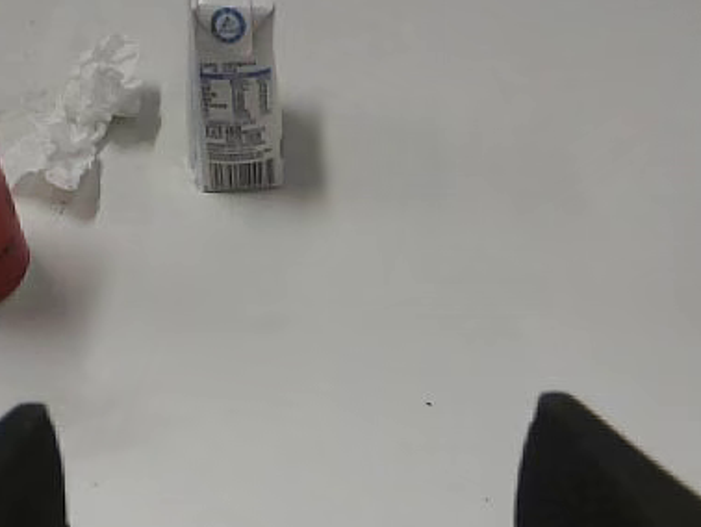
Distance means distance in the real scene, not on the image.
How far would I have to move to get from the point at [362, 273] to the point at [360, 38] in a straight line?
~17 cm

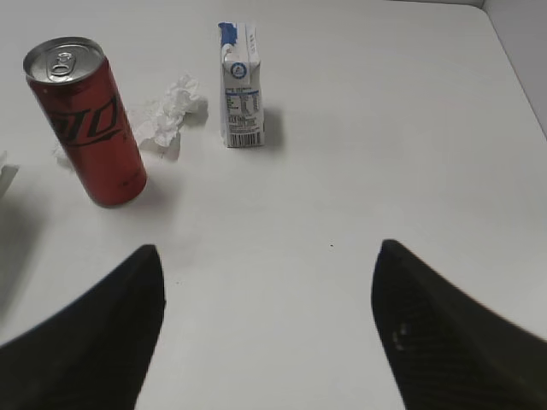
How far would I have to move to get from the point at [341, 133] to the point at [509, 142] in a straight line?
~18 cm

